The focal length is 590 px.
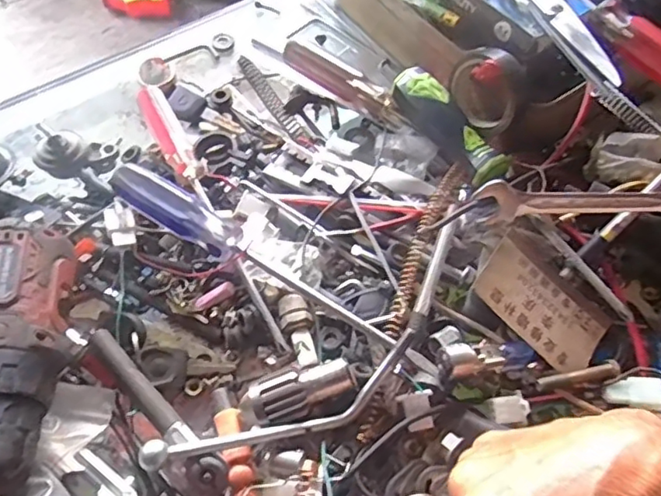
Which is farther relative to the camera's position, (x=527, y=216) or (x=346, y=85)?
(x=346, y=85)

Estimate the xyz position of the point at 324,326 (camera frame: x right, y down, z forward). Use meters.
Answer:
(-0.004, 0.049, 0.367)

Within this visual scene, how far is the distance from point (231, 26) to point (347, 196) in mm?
219

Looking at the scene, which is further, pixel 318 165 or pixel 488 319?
pixel 318 165

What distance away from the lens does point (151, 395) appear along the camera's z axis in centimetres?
33.0

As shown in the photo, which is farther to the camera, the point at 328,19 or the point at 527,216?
the point at 328,19

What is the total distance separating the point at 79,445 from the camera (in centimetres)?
31.5

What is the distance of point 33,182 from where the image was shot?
423 mm

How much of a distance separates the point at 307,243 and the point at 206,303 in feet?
0.250

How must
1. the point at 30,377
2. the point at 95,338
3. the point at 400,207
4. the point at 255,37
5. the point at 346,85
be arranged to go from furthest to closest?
the point at 255,37
the point at 346,85
the point at 400,207
the point at 95,338
the point at 30,377

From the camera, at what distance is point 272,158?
0.430m

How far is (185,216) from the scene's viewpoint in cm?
36.3

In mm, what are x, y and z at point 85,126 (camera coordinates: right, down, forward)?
(-189, -94, 459)

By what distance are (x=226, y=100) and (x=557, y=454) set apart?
33.8 centimetres

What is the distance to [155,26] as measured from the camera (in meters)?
1.992

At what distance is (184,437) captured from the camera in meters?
0.315

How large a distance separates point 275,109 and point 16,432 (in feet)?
0.937

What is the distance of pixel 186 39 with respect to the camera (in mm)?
500

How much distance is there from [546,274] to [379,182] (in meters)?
0.129

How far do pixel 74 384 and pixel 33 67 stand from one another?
1955 millimetres

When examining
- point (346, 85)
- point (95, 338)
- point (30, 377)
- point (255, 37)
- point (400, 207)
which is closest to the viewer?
point (30, 377)

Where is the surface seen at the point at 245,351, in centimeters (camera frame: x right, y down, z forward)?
(-5.3, 6.4, 36.3)

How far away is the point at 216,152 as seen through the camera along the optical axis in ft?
1.431
